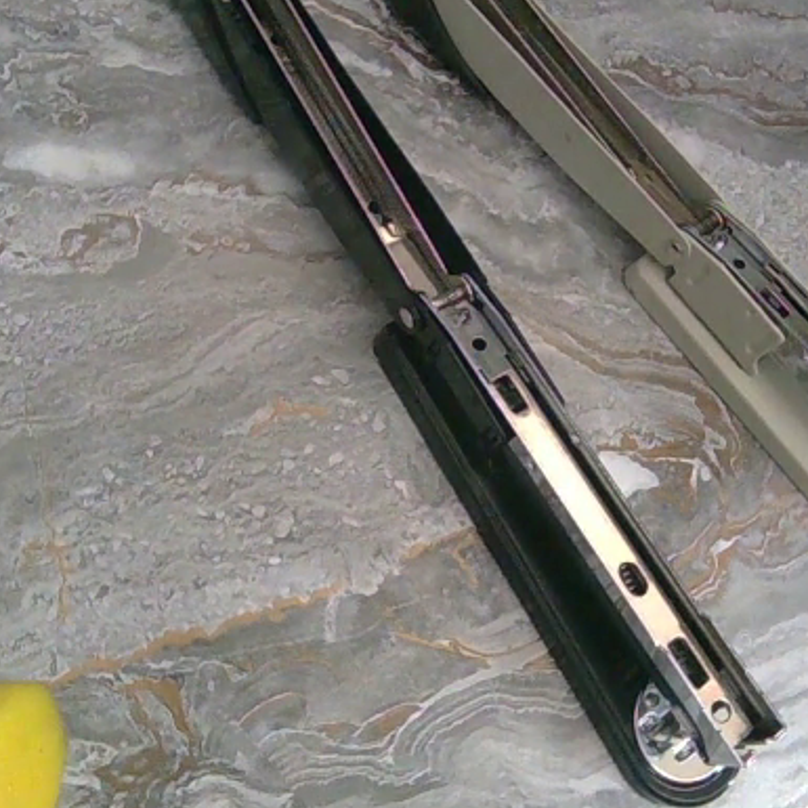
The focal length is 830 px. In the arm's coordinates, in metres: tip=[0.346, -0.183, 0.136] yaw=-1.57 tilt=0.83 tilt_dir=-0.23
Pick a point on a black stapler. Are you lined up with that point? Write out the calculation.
Black stapler: at (550, 527)
Spot straight below the gripper: (350, 730)
Gap right in the image ≈ 0.047 m
Gap up in the image ≈ 0.049 m
Image right, in the arm's axes = (cos(yaw), sin(yaw)) = (cos(-1.57), sin(-1.57)) = (0.001, -1.000)
Image up, in the arm's axes = (-sin(yaw), cos(yaw)) = (1.000, 0.001)
Move = gap right × image right + gap up × image up = 0.047 × (0.001, -1.000) + 0.049 × (1.000, 0.001) = (0.049, -0.047) m
New position = tip + move = (0.346, -0.183) + (0.049, -0.047) = (0.395, -0.230) m
Distance to move = √(0.049² + (-0.047)²) = 0.068 m
Lined up (within 0.02 m)? 0.068 ≥ 0.02, so no
